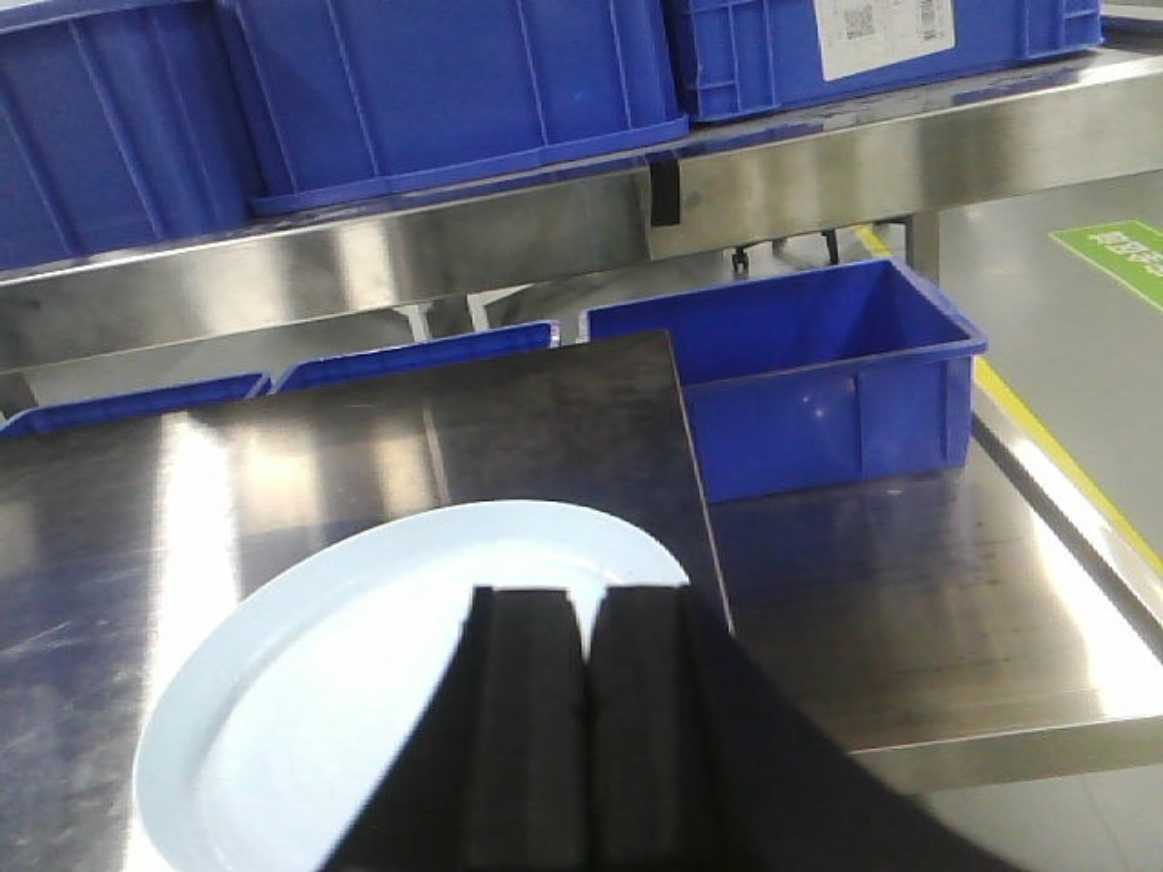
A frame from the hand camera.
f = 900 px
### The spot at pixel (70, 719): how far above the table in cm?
0.0

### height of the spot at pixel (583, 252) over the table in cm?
6.1

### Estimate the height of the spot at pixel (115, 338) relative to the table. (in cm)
5.3

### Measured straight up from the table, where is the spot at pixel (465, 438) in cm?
0.0

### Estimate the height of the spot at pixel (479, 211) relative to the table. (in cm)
9.8

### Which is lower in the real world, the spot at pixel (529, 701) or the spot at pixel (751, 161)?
spot at pixel (751, 161)

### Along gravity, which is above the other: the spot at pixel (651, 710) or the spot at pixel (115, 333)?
spot at pixel (651, 710)

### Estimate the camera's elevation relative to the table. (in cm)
21.3

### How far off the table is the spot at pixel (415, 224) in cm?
9.6

